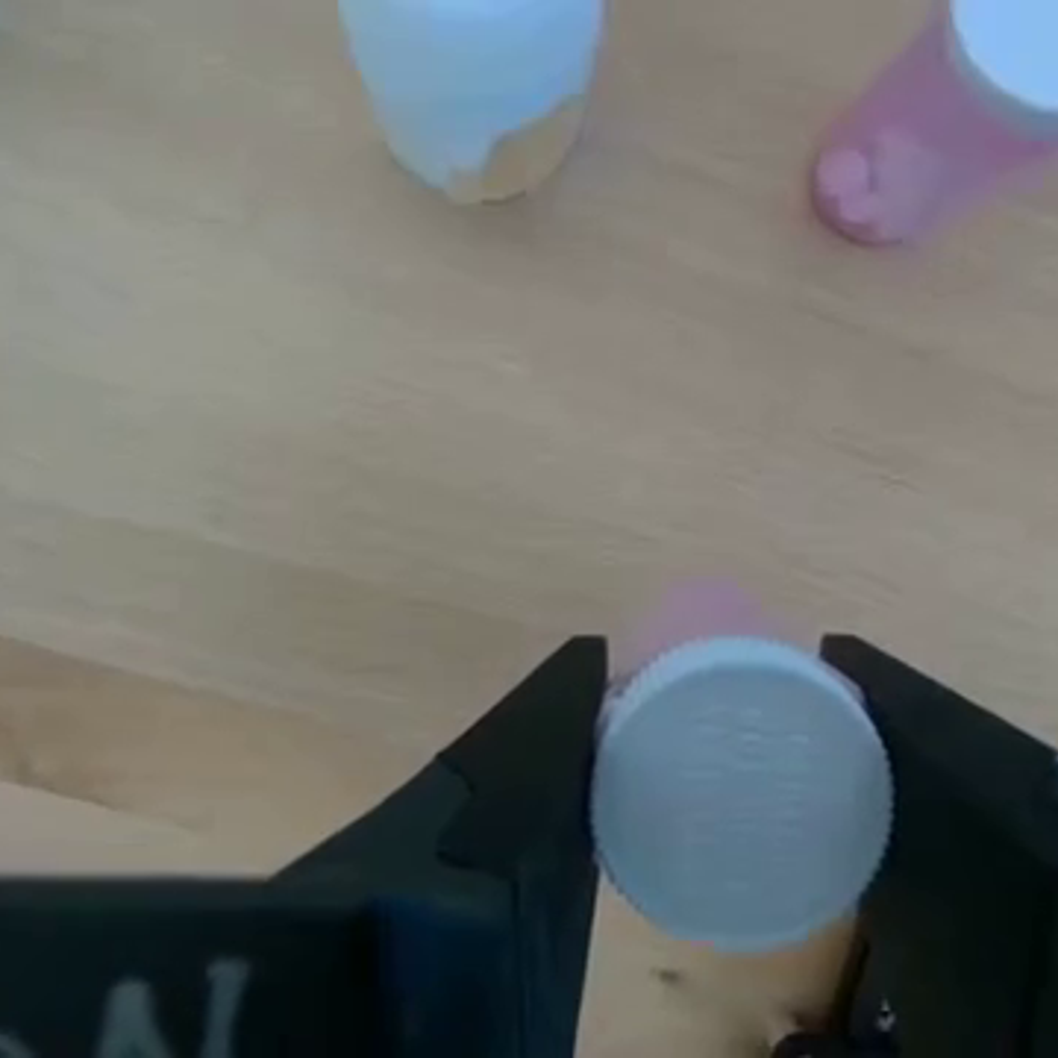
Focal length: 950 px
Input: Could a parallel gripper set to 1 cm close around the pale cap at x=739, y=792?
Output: No
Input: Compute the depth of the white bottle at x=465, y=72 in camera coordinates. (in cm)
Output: 11.2 cm
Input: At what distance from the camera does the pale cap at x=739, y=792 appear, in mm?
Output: 78 mm
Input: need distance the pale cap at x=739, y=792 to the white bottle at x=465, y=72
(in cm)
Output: 8.7 cm
